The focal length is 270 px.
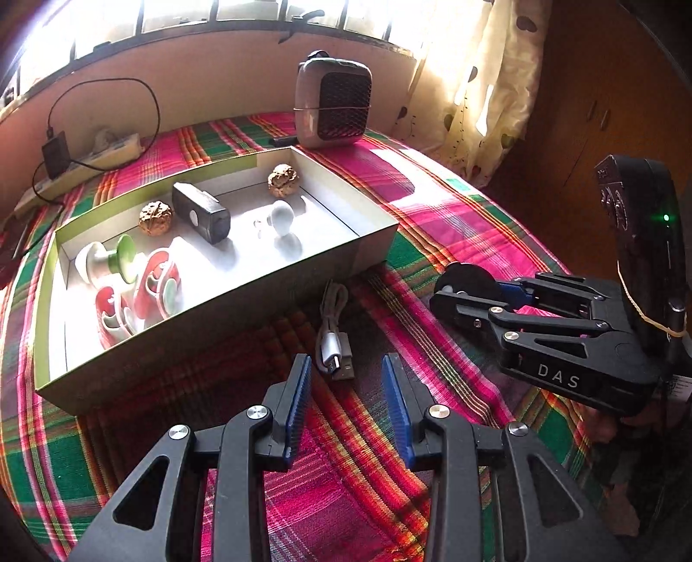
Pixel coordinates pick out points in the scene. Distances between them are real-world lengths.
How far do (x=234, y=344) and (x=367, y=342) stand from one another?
75 millimetres

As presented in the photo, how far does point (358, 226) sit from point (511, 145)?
73.1 cm

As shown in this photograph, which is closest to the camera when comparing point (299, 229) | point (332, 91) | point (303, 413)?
point (303, 413)

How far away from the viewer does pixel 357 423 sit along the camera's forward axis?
120 mm

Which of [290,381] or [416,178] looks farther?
[416,178]

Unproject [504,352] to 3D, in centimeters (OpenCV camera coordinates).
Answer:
(7.1, 2.7, 10.2)

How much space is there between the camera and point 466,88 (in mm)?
504

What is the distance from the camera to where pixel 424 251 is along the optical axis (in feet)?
0.705

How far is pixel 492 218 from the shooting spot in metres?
0.294

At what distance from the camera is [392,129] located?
66.9 cm

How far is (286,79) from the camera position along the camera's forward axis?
0.408m

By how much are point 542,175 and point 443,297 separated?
0.900 metres

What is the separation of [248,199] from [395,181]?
175mm

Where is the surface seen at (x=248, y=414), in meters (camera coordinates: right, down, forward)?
(-0.031, 0.038, 0.074)

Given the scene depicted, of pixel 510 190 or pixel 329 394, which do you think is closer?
pixel 329 394

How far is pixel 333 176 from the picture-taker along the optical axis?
0.666 ft

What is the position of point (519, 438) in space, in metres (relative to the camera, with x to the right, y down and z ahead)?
(0.051, 0.043, 0.058)

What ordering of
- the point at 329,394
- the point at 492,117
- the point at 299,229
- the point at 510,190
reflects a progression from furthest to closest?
the point at 510,190 > the point at 492,117 > the point at 299,229 > the point at 329,394

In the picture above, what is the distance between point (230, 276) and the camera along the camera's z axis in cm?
16.1

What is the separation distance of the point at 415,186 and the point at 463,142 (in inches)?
20.35

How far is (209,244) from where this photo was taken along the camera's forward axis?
17.4 centimetres

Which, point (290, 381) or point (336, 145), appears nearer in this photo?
point (290, 381)

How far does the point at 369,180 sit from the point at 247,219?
0.155 meters
